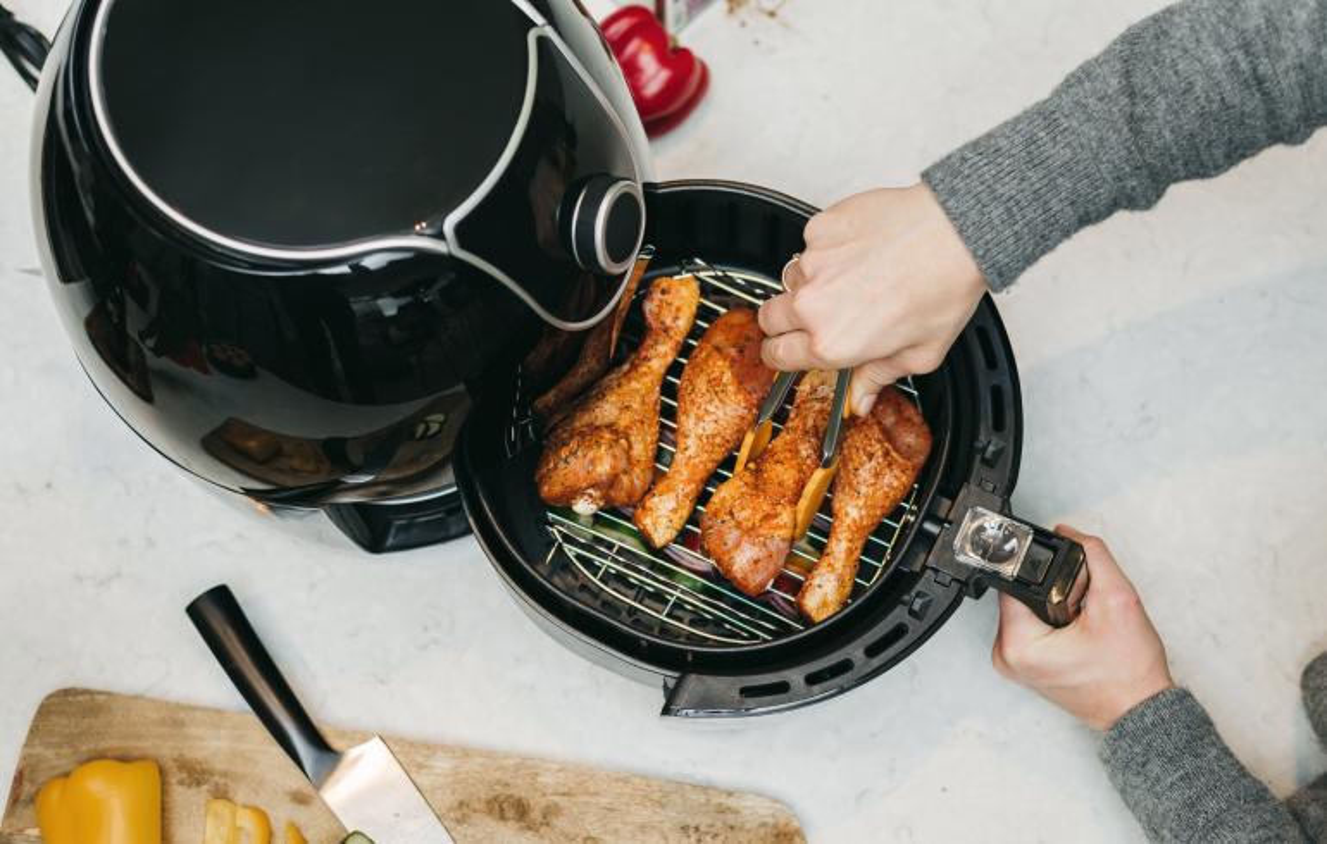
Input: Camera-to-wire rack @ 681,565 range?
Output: 768 mm.
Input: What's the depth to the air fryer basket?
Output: 757 mm.
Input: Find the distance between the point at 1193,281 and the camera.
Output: 857 mm.
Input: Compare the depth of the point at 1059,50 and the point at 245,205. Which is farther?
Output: The point at 1059,50.
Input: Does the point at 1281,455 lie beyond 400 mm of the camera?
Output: Yes.
